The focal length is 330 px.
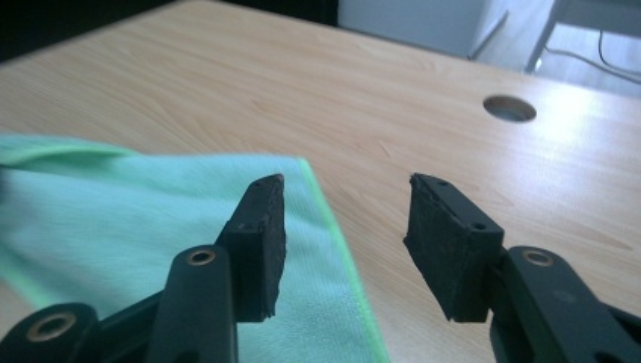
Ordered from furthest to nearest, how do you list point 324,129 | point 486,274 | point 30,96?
point 30,96 → point 324,129 → point 486,274

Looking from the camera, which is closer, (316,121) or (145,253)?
(145,253)

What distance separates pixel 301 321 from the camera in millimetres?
181

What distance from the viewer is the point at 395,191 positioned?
252mm

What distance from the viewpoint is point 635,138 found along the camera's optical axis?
295 mm

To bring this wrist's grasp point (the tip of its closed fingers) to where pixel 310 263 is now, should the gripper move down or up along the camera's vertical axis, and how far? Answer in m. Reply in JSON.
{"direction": "down", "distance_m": 0.045}

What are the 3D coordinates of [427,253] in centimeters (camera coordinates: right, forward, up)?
(2.8, 8.7, -1.9)

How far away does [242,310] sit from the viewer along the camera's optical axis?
0.074 m

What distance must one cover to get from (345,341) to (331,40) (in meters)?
0.389

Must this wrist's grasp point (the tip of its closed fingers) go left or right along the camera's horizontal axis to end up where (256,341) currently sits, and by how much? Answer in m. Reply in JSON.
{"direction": "left", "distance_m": 0.043}

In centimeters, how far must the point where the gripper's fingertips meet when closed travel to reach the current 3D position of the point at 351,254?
10.9

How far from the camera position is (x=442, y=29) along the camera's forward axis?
1.728 m

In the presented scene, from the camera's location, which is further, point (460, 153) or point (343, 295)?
point (460, 153)

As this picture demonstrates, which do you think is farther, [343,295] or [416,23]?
[416,23]

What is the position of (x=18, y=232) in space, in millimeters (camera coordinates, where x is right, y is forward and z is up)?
(-202, 219, -34)

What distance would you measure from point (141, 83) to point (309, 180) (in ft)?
0.823

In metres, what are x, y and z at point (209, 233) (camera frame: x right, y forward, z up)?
(-0.074, 0.221, -0.035)

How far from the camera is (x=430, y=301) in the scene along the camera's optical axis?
7.51 inches

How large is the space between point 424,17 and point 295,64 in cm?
160.3

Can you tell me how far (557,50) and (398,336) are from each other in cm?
218.2

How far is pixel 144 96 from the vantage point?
353mm

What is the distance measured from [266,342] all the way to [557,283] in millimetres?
152

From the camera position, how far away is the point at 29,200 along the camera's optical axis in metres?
0.228

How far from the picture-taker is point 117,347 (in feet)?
0.194

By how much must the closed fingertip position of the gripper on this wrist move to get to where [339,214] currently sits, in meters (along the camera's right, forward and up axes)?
(0.005, 0.125, -0.017)

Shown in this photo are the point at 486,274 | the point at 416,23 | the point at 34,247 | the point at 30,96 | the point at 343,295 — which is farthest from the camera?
the point at 416,23

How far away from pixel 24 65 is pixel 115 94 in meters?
0.159
